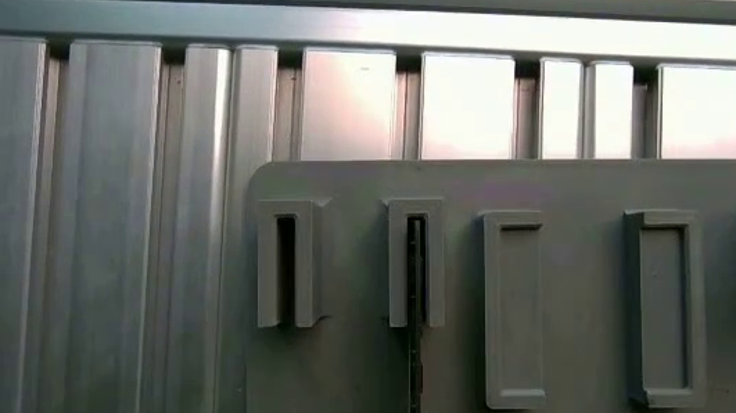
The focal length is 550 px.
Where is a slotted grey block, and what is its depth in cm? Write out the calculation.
Position in the image: (666, 257)
Edges: (664, 209), (667, 406)
Size in the image = √((667 - 664)² + (406 - 209)²) = 197 px
Real size ≈ 5.8 cm
Depth = focal length × real size / size in the image = 550 × 5.8 / 197 = 16.2 cm
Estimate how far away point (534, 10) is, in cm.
18.3
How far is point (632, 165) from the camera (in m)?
0.175
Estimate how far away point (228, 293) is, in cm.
17.8
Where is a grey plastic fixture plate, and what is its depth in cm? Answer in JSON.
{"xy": [625, 395], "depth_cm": 17.2}
